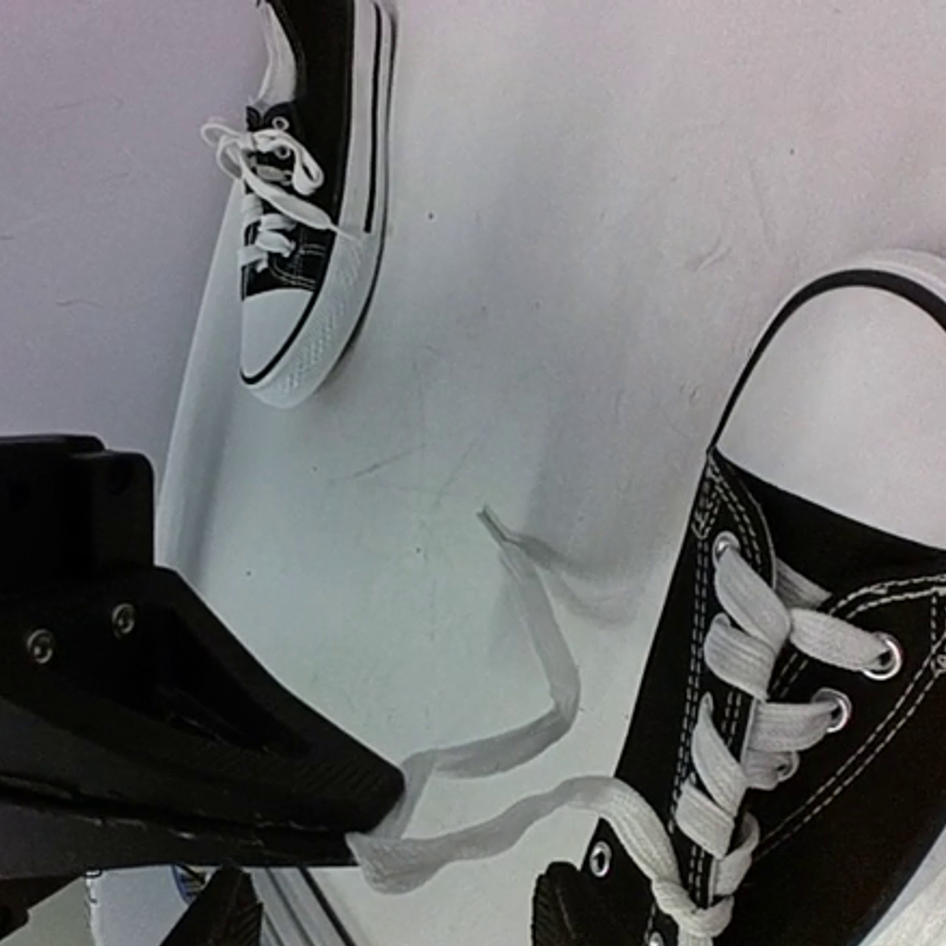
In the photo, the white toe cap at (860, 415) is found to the right of the gripper.
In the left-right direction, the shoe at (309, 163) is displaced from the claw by 5 cm to the left.
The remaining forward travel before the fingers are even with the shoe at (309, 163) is 33 cm.
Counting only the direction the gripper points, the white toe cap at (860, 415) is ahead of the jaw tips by 5 cm.
